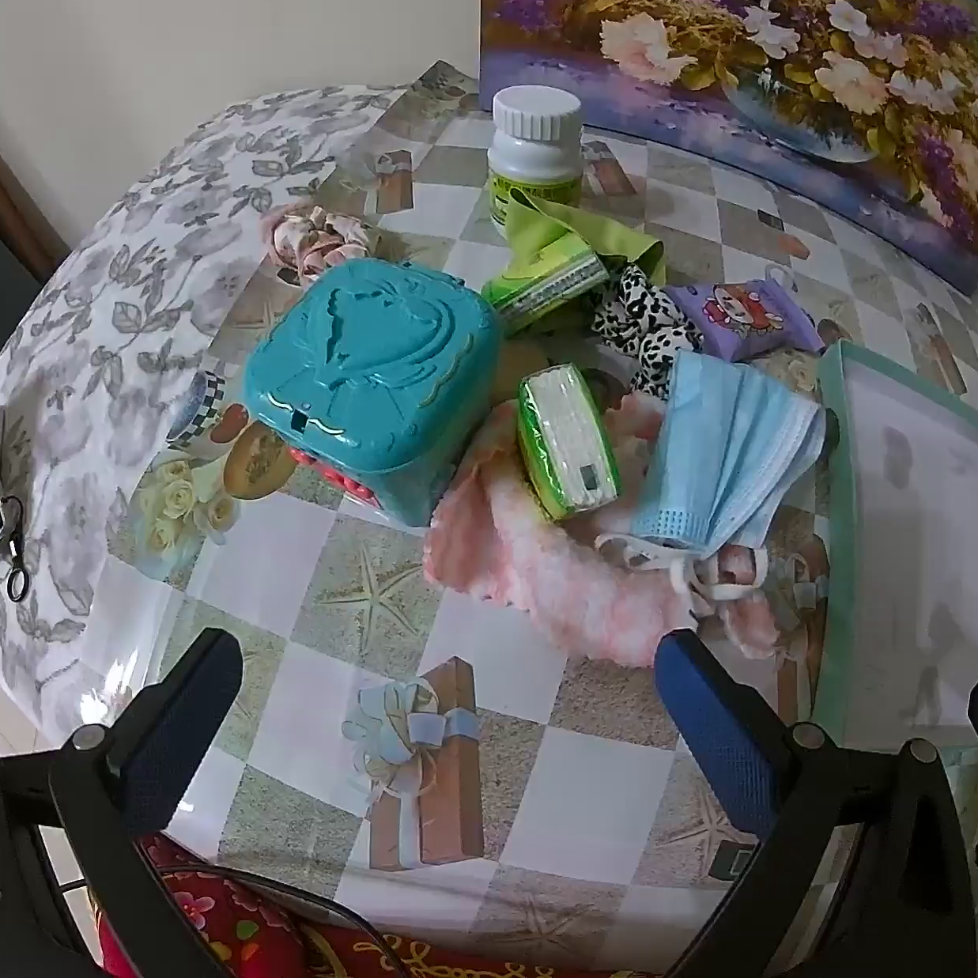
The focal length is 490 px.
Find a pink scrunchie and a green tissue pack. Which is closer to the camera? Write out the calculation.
Pink scrunchie: at (322, 237), depth ≈ 27.4 cm
Green tissue pack: at (567, 443), depth ≈ 15.2 cm
Compare the depths: 15.2 < 27.4
Closer: green tissue pack
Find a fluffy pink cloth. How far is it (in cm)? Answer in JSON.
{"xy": [560, 573], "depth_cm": 17.1}
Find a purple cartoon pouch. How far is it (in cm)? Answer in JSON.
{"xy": [749, 311], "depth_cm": 22.6}
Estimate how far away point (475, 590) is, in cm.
20.8
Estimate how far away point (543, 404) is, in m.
0.155
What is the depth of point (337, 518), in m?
0.232
